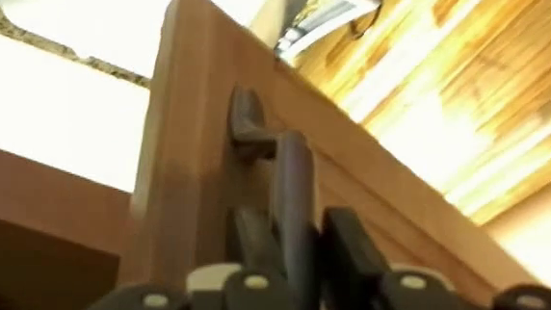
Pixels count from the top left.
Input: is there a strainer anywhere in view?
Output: No, no strainer visible.
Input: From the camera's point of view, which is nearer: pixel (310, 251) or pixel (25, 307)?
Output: Pixel (310, 251).
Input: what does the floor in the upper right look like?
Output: It looks like shiny, warm-toned wood flooring.
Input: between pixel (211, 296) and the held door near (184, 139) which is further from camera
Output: The held door near (184, 139).
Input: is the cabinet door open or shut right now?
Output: The cabinet door is open.
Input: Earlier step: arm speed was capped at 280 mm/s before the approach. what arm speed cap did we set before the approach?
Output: The arm speed was capped at 280 mm/s.
